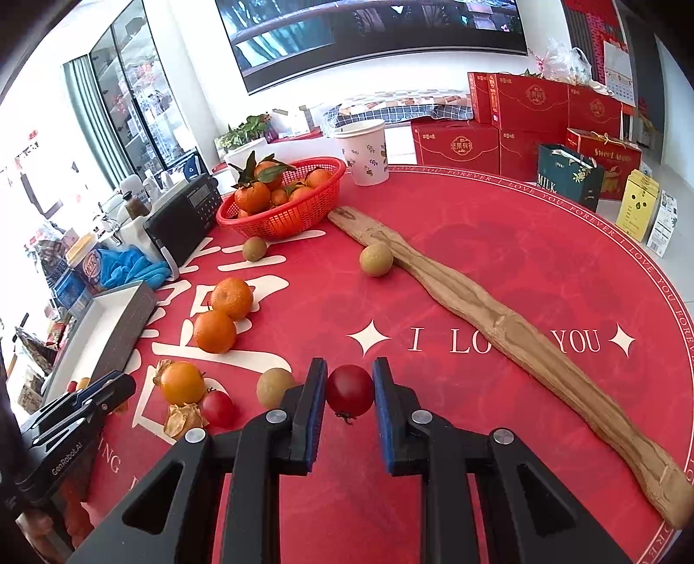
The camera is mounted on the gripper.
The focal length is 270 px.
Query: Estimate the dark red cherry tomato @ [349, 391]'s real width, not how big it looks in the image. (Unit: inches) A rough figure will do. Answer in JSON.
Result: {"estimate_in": 1}
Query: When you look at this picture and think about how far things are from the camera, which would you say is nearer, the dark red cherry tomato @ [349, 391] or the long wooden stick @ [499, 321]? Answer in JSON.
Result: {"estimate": "dark red cherry tomato"}
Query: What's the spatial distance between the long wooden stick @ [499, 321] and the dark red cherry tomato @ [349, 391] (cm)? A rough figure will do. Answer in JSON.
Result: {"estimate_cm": 11}
